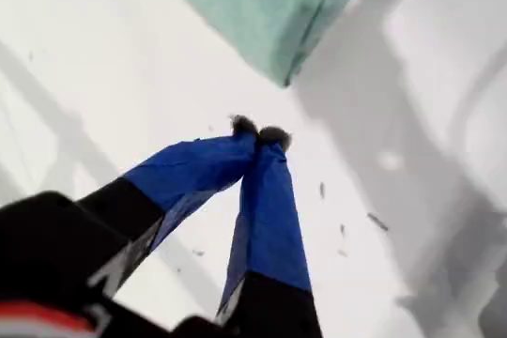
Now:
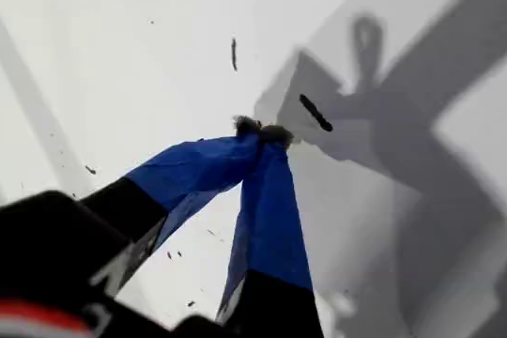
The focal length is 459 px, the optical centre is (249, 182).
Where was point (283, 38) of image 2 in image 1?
[384, 159]
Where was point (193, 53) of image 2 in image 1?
[316, 164]
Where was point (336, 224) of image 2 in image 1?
[420, 260]
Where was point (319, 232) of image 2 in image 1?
[408, 266]
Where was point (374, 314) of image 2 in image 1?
[447, 310]
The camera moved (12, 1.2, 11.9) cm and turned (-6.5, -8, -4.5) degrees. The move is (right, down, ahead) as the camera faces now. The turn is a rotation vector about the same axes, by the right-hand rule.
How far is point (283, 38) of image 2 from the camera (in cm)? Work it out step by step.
Same point in image 1: (384, 159)
Lens distortion: small
Corrected for the turn = (384, 159) rotated by (6.5, 8, 4.5) degrees = (463, 118)
Parallax in x = 463 - 283 = 180 px
Pixels from centre = 463 - 249 = 214 px
Depth = (focal length * move right - pixels from centre * move ahead) / parallax = (459 * 12 - 214 * 11.9) / 180 = (5508 - 2546.6) / 180 = 2961.4 / 180 = 16.5 cm
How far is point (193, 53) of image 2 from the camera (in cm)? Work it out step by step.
Same point in image 1: (316, 164)
Lens distortion: small
Corrected for the turn = (316, 164) rotated by (6.5, 8, 4.5) degrees = (388, 118)
Parallax in x = 388 - 193 = 195 px
Pixels from centre = 388 - 249 = 139 px
Depth = (focal length * move right - pixels from centre * move ahead) / parallax = (459 * 12 - 139 * 11.9) / 195 = (5508 - 1654.1) / 195 = 3853.9 / 195 = 19.8 cm
